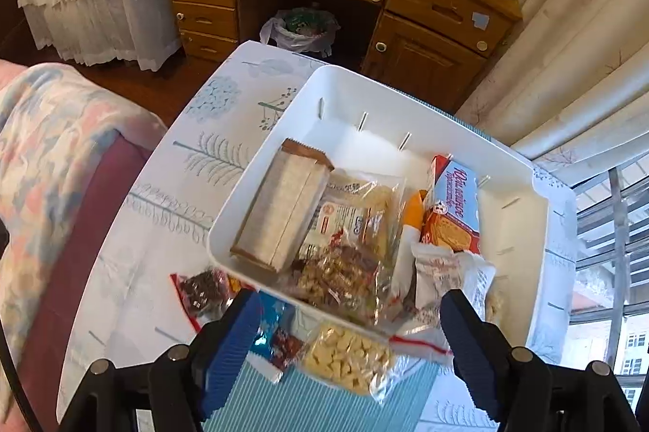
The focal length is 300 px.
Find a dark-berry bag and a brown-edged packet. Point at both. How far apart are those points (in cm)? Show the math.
Dark-berry bag: at (204, 291), depth ~ 26.7 cm
Brown-edged packet: at (279, 214), depth ~ 27.7 cm
Offset across the image ~ 10.9 cm
Depth offset = 27.7 - 26.7 = 1.0 cm
Straight-line distance = sqrt(offset across the image**2 + depth offset**2) = sqrt(10.9**2 + 1.0**2) = 10.9 cm
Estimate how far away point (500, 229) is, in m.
0.375
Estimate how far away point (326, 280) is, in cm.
26.0
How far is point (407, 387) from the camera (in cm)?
29.3
